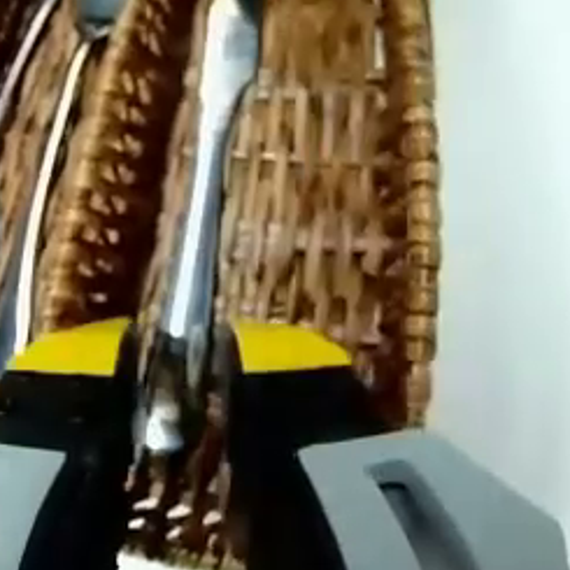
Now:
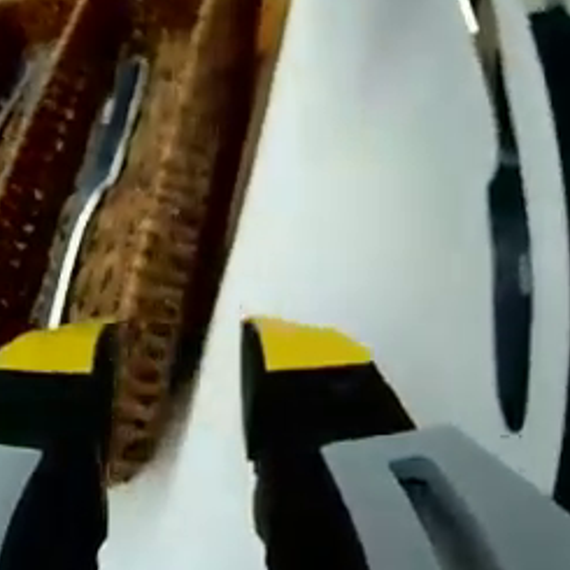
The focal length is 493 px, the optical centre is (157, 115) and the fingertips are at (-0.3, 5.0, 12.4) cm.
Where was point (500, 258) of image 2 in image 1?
out of view
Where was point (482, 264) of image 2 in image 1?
out of view
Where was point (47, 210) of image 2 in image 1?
[157, 124]
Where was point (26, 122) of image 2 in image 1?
[115, 0]
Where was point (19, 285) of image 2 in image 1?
[123, 240]
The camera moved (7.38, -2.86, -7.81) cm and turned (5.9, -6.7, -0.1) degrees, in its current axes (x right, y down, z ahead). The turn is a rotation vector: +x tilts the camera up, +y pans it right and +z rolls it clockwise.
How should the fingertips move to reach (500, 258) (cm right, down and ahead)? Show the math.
In image 1: out of view, so can't triangulate
Depth by eye ~ 15.4 cm
Right of the camera ~ 13.5 cm
Down from the camera ~ 5.7 cm
From the fingertips = (right, down, depth) - fingertips = (13.5, 5.7, 15.4) - (-0.3, 5.0, 12.4) = (13.8, 0.7, 3.0) cm
Between the fingers? no
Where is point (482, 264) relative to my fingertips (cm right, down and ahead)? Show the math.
In image 1: out of view, so can't triangulate
Depth by eye ~ 15.6 cm
Right of the camera ~ 12.7 cm
Down from the camera ~ 5.8 cm
From the fingertips = (right, down, depth) - fingertips = (12.7, 5.8, 15.6) - (-0.3, 5.0, 12.4) = (13.0, 0.8, 3.2) cm
Between the fingers? no
